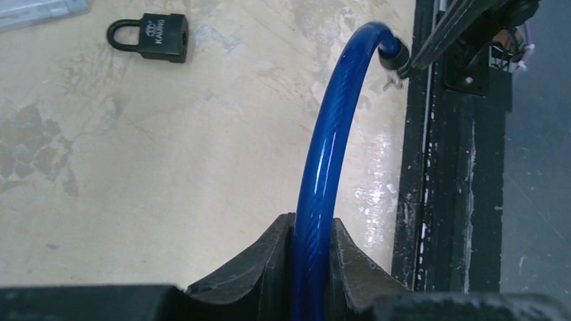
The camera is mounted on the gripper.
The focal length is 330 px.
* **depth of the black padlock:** 381 millimeters.
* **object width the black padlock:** 53 millimeters.
